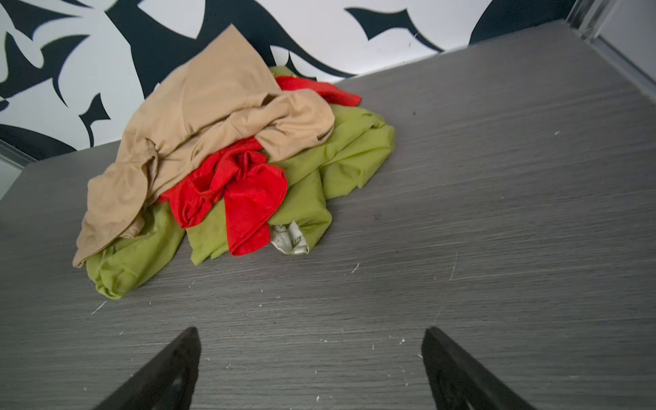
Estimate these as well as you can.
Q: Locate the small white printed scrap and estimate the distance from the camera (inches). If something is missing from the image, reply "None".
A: <289, 241>, 10 inches
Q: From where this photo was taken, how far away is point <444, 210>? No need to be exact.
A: About 9 inches.
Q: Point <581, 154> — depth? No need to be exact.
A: About 9 inches.
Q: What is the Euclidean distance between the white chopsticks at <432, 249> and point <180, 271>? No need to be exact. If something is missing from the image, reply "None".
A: None
